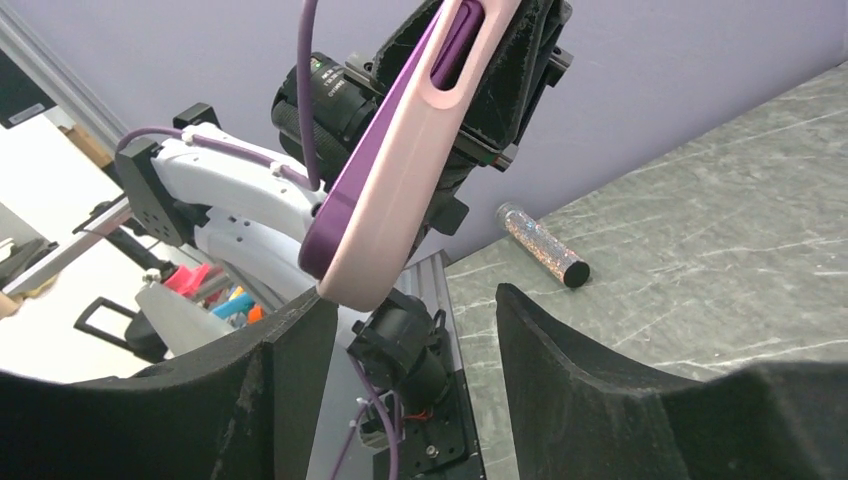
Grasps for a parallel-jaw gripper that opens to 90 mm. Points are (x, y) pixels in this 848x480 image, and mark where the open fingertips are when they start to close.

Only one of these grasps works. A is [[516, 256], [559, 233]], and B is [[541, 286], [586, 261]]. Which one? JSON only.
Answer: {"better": "A", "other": "off_balance"}

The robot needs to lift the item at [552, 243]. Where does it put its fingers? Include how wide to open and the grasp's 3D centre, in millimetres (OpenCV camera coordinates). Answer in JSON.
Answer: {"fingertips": [[523, 263], [553, 227]], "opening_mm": 80, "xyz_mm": [157, 11, 641]}

